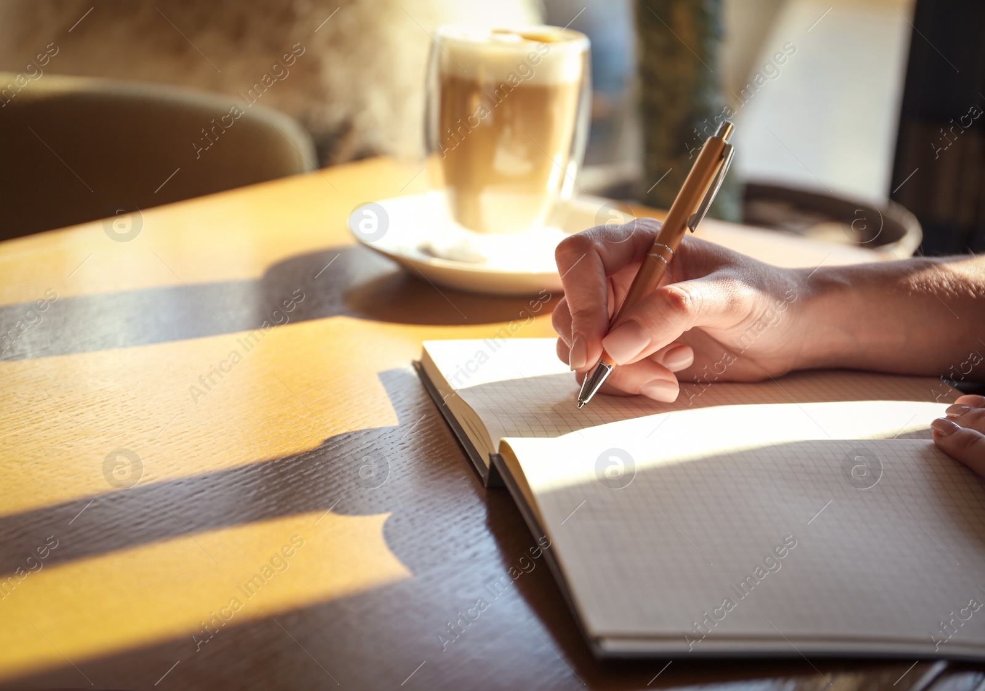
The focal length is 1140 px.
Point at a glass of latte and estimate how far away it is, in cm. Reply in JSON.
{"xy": [506, 122], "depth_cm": 56.5}
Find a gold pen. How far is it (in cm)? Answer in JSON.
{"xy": [671, 236], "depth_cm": 45.7}
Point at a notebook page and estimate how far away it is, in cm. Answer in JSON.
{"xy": [551, 393], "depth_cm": 44.8}
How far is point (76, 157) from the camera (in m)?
0.785
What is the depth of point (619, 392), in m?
0.452
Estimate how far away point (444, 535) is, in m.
0.378
